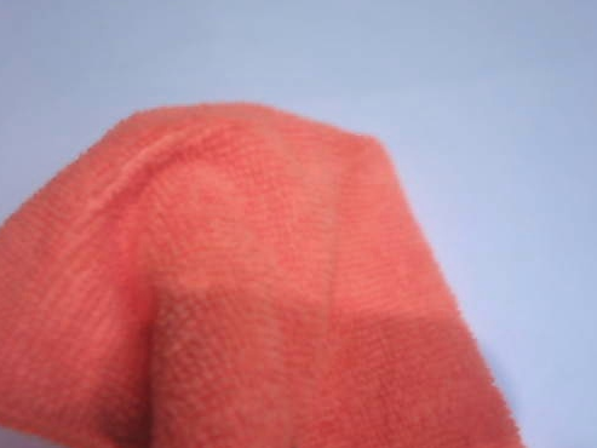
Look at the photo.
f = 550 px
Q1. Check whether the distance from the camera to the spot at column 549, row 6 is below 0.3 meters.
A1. yes

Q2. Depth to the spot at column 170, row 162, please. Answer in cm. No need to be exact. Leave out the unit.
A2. 11

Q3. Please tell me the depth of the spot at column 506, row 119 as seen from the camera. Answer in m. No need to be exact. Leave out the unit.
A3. 0.19

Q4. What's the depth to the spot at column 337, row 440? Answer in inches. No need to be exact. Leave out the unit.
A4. 4

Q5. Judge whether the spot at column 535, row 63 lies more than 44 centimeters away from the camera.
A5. no

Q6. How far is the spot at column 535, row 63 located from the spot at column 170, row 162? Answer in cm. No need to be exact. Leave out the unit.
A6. 15

